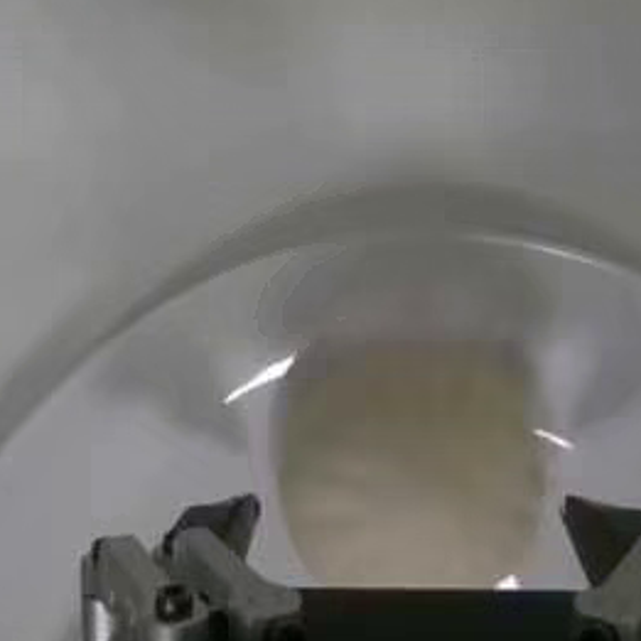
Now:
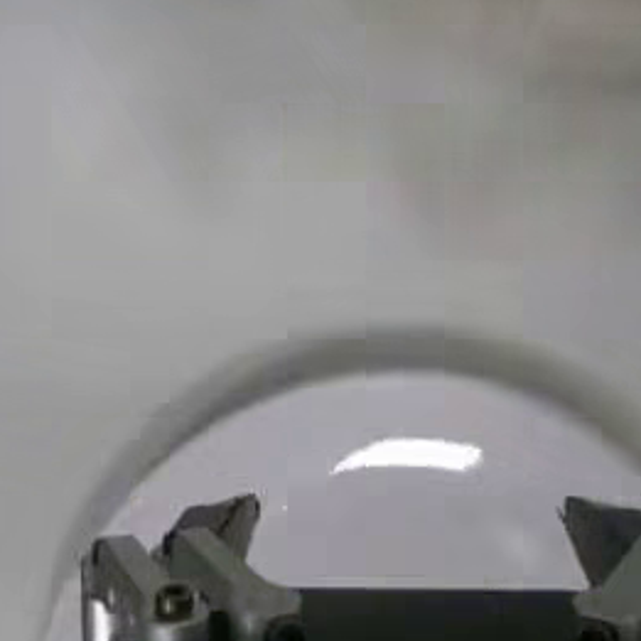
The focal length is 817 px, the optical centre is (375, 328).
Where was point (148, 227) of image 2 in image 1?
[8, 75]
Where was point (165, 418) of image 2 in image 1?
[60, 342]
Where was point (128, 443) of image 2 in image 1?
[11, 382]
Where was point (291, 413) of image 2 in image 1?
[234, 310]
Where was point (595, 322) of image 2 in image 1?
out of view
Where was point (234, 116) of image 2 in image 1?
out of view
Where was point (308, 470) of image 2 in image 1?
[269, 391]
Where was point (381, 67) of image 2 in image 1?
out of view
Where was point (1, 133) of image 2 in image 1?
out of view
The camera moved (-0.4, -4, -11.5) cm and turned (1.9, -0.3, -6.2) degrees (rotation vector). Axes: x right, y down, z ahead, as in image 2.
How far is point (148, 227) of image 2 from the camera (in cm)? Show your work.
Match in image 1: (8, 75)
Lens distortion: small
Without the rotation = (8, 75) rotated by (-1.9, 0.3, 6.2) degrees = (45, 68)
Disparity in y = 68 − 227 = -159 px
Pixels from centre = 68 − 328 = -260 px
Depth = (focal length × move down − pixels from centre × move ahead) ÷ disparity = (817 × (-4) − (-260) × (-11.5)) ÷ (-159) = (-3268 − 2990) ÷ (-159) = -6258 ÷ (-159) = 39.4 cm
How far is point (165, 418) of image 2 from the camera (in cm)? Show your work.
Match in image 1: (60, 342)
Lens distortion: small
Without the rotation = (60, 342) rotated by (-1.9, 0.3, 6.2) degrees = (64, 335)
Disparity in x = 64 − 165 = -101 px
Pixels from centre = 64 − 375 = -311 px
Depth = (focal length × move right − pixels from centre × move ahead) ÷ disparity = (817 × (-0.4) − (-311) × (-11.5)) ÷ (-101) = (-326.8 − 3576.5) ÷ (-101) = -3903.3 ÷ (-101) = 38.6 cm
